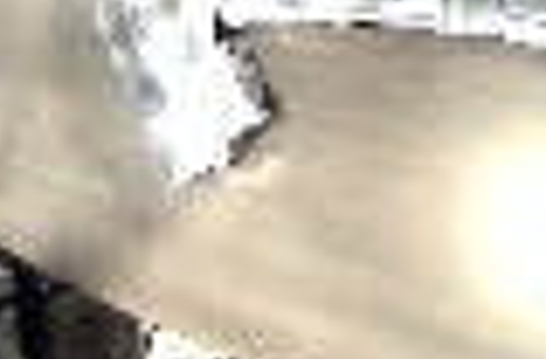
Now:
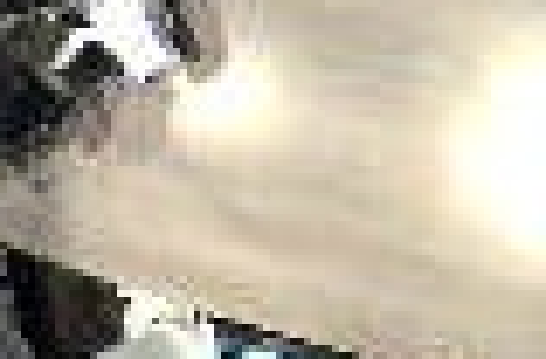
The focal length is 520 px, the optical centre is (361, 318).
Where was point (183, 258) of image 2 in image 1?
[236, 315]
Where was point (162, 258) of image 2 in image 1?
[216, 313]
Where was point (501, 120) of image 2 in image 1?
out of view
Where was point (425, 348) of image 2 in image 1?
out of view
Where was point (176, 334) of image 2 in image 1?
out of view
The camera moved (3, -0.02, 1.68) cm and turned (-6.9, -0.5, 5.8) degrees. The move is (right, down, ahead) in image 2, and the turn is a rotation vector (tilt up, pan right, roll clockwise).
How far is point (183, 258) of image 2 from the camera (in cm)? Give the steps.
In image 1: (236, 315)
Lens distortion: too large to triangulate
Estimated depth ≈ 39.5 cm
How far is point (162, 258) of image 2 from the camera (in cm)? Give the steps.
In image 1: (216, 313)
Lens distortion: too large to triangulate
Estimated depth ≈ 40.5 cm
